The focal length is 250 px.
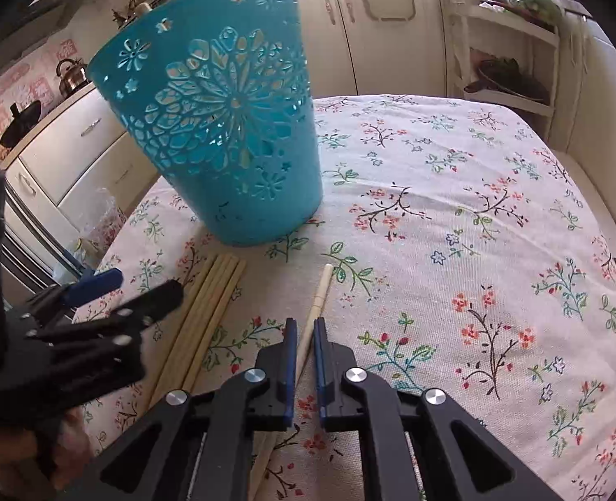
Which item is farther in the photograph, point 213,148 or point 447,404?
point 213,148

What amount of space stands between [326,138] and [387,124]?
7.1 cm

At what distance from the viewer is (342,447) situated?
8.7 cm

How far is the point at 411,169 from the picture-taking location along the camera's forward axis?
0.192 m

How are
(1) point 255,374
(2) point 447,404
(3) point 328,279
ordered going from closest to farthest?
1. (2) point 447,404
2. (1) point 255,374
3. (3) point 328,279

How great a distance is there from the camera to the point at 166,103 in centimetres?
8.6

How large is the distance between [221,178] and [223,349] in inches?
3.76

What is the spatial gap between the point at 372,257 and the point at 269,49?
0.417ft

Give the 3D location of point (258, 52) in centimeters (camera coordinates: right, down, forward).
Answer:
(-2.2, -8.9, 8.6)

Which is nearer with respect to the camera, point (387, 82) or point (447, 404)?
point (447, 404)

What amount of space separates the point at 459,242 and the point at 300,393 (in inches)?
5.03

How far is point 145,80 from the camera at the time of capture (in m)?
0.073

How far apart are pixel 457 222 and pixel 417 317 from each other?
0.076 metres

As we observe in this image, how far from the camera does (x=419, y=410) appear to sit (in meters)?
0.063

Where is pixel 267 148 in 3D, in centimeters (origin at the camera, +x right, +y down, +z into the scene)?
(-2.1, -5.4, 12.5)

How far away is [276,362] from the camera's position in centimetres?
9.0

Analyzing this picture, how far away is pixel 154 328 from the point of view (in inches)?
5.94

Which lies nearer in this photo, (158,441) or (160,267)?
(158,441)

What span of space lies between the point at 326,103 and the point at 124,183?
4.012 feet

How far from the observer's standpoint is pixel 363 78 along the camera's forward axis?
0.824 metres

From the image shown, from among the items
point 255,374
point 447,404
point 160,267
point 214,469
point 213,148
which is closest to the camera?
point 214,469

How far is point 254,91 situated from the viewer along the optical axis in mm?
99

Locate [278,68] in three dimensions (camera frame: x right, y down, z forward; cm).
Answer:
(-1.4, -8.8, 9.9)
